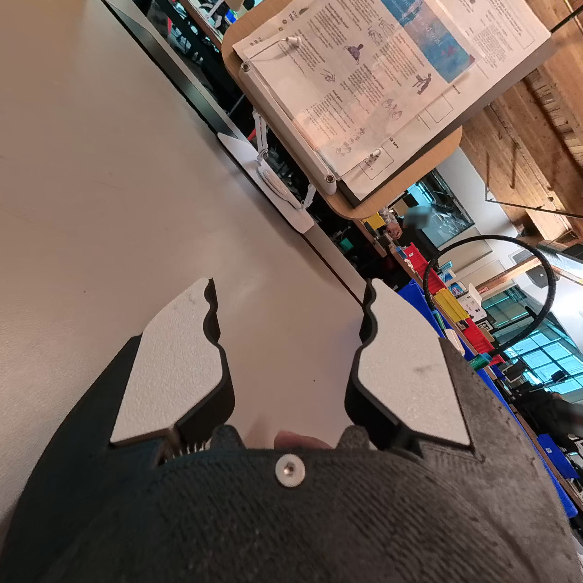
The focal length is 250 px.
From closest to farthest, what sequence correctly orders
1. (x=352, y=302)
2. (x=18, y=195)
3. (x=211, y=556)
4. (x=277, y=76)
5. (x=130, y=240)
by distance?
(x=211, y=556), (x=18, y=195), (x=130, y=240), (x=277, y=76), (x=352, y=302)

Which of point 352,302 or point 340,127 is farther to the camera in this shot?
point 352,302

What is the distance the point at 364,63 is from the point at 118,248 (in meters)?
0.429

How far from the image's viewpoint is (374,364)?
0.254 ft

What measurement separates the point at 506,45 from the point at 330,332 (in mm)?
523

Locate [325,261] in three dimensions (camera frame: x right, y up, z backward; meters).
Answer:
(0.067, 0.058, -0.488)

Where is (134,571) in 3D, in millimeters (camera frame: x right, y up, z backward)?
(-24, -43, -38)

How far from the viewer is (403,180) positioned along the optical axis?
379mm

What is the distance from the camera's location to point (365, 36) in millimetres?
372

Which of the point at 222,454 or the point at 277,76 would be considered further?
the point at 277,76

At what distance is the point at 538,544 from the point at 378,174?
0.403 meters

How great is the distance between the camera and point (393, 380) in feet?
0.238

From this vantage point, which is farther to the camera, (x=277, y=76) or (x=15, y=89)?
(x=277, y=76)

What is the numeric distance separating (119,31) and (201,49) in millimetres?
1543

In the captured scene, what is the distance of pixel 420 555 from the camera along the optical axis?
40 millimetres

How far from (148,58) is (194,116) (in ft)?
0.380

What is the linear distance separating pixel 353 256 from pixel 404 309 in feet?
6.409

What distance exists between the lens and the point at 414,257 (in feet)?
5.957

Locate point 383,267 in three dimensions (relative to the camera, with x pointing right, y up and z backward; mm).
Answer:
(648, 168, -1785)

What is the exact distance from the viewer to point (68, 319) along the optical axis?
0.118 metres

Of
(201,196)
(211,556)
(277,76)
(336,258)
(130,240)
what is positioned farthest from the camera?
(336,258)

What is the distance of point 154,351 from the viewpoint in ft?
0.267

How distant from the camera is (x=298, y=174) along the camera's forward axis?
1702 mm
